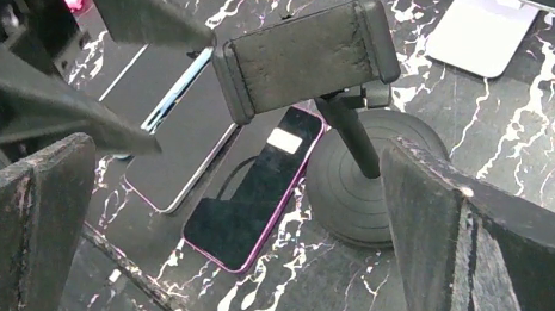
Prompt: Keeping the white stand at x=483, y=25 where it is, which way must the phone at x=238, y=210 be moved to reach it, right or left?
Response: right

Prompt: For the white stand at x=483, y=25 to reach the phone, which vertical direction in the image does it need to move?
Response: down

